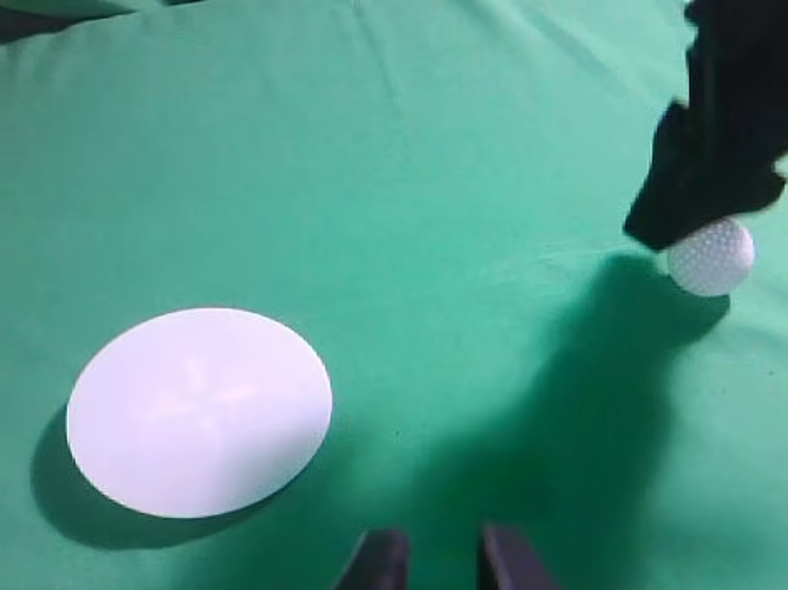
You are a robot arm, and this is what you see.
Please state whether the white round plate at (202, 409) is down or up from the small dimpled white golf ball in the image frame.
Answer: Down.
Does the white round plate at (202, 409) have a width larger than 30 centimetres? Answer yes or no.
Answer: No.
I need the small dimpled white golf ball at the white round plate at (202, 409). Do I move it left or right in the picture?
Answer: Left.
